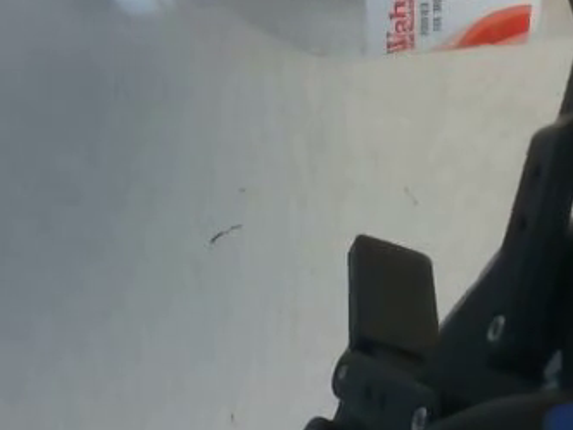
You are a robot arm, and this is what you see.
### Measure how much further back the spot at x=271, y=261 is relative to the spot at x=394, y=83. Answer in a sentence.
It's 6.1 centimeters farther away.

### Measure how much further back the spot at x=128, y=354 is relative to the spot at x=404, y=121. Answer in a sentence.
It's 8.7 centimeters farther away.

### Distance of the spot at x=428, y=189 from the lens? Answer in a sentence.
It's roughly 42.0 centimeters from the lens.

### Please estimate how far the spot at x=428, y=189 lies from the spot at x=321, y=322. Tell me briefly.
Around 8.9 centimeters, point to point.

